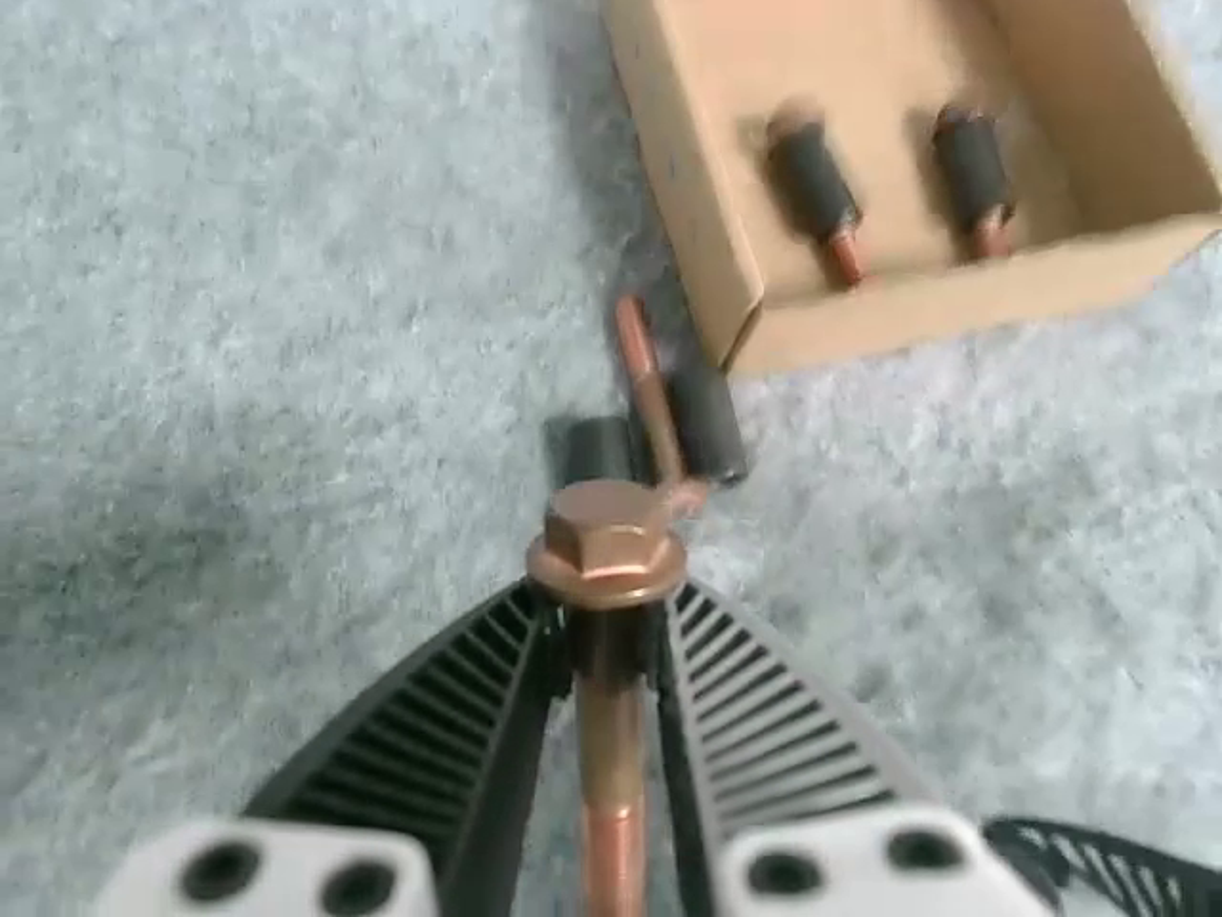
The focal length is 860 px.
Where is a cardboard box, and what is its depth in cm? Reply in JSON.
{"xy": [1117, 190], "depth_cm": 28.4}
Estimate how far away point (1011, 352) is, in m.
0.285
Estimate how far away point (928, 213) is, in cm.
29.5
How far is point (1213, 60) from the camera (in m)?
0.336
